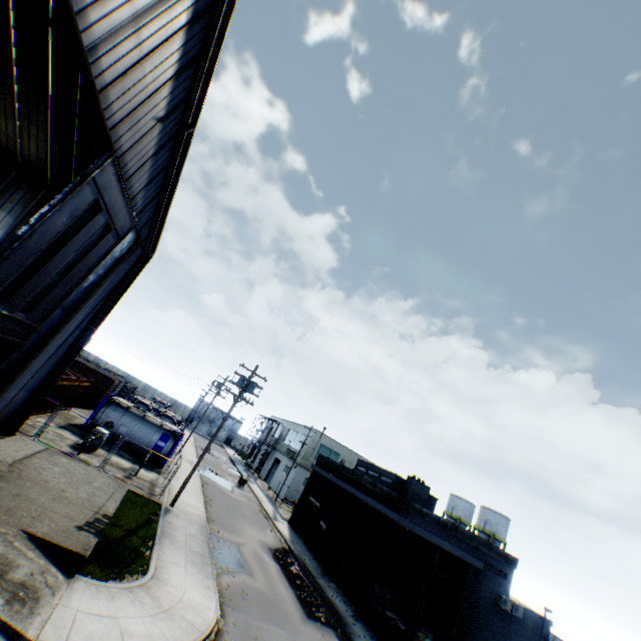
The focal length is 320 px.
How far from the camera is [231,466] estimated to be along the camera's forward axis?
162 ft

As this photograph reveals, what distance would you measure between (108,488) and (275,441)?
141 ft

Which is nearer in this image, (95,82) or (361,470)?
(95,82)

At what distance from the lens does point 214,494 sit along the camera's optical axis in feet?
93.3

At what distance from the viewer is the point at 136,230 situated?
14656mm

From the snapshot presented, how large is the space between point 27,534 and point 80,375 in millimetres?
22890

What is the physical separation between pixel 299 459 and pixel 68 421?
2768 cm

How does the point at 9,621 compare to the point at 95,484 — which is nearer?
the point at 9,621

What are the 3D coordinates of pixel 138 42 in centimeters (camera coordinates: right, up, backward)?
(-463, 709, -817)

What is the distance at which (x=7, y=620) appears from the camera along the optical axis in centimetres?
714

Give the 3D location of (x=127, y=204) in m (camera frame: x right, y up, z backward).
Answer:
(-7.36, 4.41, -12.23)

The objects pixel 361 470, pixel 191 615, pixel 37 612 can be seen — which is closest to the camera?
pixel 37 612

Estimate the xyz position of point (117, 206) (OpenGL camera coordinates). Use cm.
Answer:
(-739, 414, -1168)

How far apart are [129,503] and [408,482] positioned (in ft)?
70.7

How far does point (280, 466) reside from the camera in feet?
159

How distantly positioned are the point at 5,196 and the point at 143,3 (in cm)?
1406

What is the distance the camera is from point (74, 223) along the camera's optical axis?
10.3 meters

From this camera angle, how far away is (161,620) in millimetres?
9969

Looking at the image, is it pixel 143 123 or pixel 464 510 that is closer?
pixel 143 123

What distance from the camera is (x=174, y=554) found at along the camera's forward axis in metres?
14.2

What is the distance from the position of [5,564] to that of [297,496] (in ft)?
127

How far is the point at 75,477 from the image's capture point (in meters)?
14.9

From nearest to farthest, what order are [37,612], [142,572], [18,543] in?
[37,612], [18,543], [142,572]
